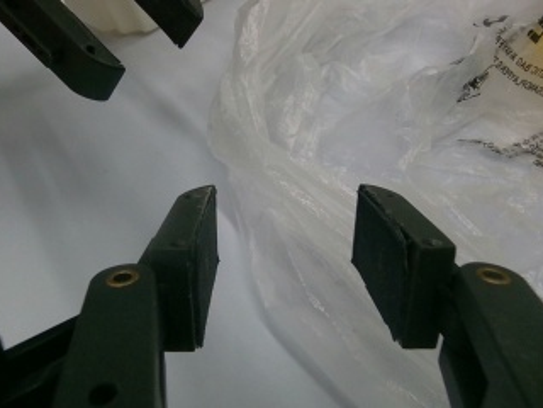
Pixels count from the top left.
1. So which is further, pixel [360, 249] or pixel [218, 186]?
Pixel [218, 186] is further.
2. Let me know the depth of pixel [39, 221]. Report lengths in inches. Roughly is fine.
Approximately 8 inches.
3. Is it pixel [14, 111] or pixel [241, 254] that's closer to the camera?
Pixel [241, 254] is closer to the camera.
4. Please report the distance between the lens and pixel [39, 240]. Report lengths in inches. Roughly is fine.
It's 8 inches away.
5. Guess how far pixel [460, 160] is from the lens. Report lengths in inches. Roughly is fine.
7 inches.
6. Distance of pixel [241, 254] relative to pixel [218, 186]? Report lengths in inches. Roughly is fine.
~2 inches
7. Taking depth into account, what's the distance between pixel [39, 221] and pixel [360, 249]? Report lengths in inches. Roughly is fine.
The distance is about 8 inches.
